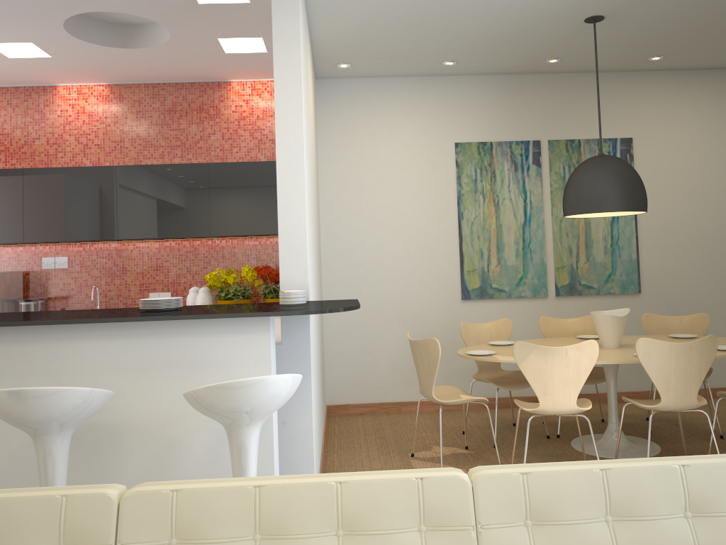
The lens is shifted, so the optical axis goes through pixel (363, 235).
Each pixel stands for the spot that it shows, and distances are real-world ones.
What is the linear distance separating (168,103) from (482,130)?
3006 mm

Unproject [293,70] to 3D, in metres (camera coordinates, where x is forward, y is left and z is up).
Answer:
(3.50, 0.39, 0.92)

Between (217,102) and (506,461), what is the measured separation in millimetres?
4034

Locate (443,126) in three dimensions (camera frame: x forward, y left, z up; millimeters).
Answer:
(6034, -774, 1044)

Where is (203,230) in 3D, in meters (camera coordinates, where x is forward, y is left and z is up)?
(5.55, 1.41, 0.04)

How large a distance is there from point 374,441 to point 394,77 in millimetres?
3332

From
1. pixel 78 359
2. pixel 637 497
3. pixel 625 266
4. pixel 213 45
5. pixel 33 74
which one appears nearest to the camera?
pixel 637 497

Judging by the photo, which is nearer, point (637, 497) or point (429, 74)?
point (637, 497)

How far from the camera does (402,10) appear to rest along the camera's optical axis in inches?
176

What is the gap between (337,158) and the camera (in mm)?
5982

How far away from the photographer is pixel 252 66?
220 inches

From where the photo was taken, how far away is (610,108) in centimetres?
611

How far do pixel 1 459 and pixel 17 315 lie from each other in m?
0.69

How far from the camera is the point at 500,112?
606 cm

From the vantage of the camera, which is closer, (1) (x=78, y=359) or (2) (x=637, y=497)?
(2) (x=637, y=497)

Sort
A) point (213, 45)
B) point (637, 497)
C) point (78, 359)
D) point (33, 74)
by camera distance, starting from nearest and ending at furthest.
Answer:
1. point (637, 497)
2. point (78, 359)
3. point (213, 45)
4. point (33, 74)

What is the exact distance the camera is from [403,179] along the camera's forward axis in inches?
236

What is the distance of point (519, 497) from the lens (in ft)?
4.60

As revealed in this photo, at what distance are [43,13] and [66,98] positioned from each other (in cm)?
174

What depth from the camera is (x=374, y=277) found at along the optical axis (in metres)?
5.94

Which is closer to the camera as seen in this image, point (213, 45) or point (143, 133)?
point (213, 45)

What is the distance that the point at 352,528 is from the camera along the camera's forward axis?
1.38 metres

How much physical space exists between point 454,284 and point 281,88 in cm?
309
